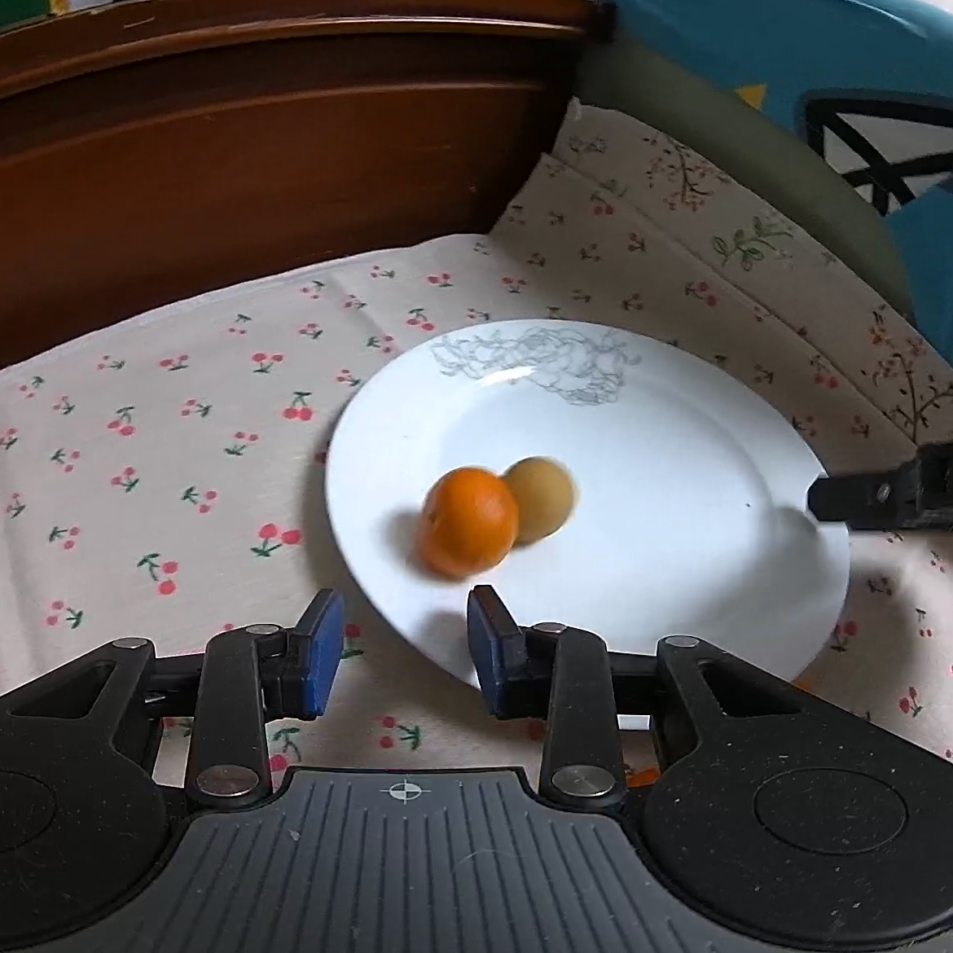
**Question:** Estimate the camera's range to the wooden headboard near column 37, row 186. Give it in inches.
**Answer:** Roughly 9.1 in.

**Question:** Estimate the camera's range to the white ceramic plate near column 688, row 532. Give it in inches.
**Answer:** Roughly 8.2 in.

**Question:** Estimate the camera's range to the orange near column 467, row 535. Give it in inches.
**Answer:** Roughly 7.0 in.

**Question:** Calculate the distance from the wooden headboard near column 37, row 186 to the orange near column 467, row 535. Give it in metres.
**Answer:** roughly 0.254 m

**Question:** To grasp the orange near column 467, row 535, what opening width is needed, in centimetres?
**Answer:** It's about 2.9 cm across.

